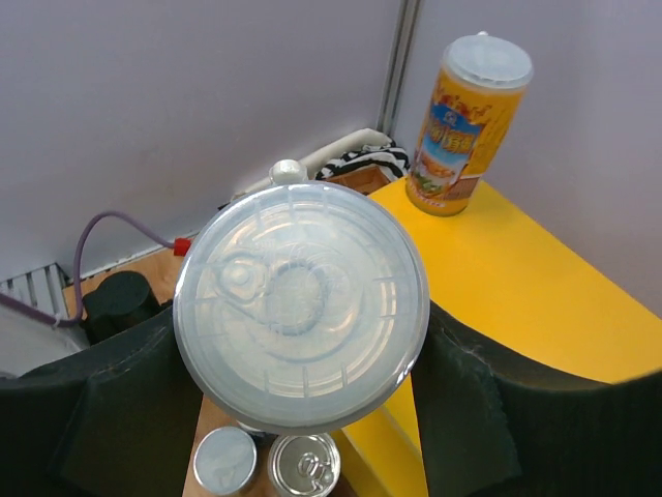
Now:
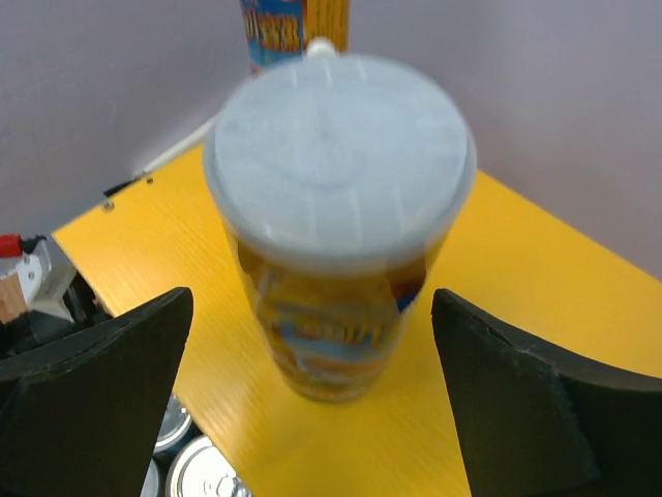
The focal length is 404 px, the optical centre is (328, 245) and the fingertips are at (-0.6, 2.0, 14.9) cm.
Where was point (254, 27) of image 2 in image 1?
[443, 136]
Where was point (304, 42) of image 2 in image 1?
[472, 149]
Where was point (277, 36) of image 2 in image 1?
[458, 144]
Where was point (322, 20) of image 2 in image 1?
[489, 137]
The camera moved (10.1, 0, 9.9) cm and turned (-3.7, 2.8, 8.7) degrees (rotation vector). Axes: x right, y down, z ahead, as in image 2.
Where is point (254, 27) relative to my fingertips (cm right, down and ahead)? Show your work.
Match in image 1: (443, 136)
Lens distortion: small
Corrected for the turn = (443, 136) rotated by (3.7, -2.8, -8.7) degrees = (404, 94)
Parallax in x = 404 − 254 = 150 px
Pixels from centre = 404 − 328 = 76 px
Depth = (focal length × move right − pixels from centre × move ahead) / parallax = (404 × 10.1 − 76 × 9.9) / 150 = (4080.4 − 752.4) / 150 = 3328 / 150 = 22.2 cm
Right of the camera = (x − centre x) × depth / focal length = (254 − 328) × 22.2 / 404 = -4.1 cm
Down from the camera = (y − centre y) × depth / focal length = (27 − 245) × 22.2 / 404 = -12.0 cm
From the fingertips = (right, down, depth) − fingertips = (-4.1, -12.0, 22.2) − (-0.6, 2.0, 14.9) = (-3.5, -14.0, 7.3) cm
Would closing now pinch that exact spot? no
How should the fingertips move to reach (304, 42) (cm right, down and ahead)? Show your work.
Match in image 1: (472, 149)
Lens distortion: small
Corrected for the turn = (472, 149) rotated by (3.7, -2.8, -8.7) degrees = (435, 103)
Parallax in x = 435 − 304 = 131 px
Pixels from centre = 435 − 328 = 107 px
Depth = (focal length × move right − pixels from centre × move ahead) / parallax = (404 × 10.1 − 107 × 9.9) / 131 = (4080.4 − 1059.3) / 131 = 3021.1 / 131 = 23.1 cm
Right of the camera = (x − centre x) × depth / focal length = (304 − 328) × 23.1 / 404 = -1.4 cm
Down from the camera = (y − centre y) × depth / focal length = (42 − 245) × 23.1 / 404 = -11.6 cm
From the fingertips = (right, down, depth) − fingertips = (-1.4, -11.6, 23.1) − (-0.6, 2.0, 14.9) = (-0.8, -13.6, 8.2) cm
Would closing now pinch that exact spot? no
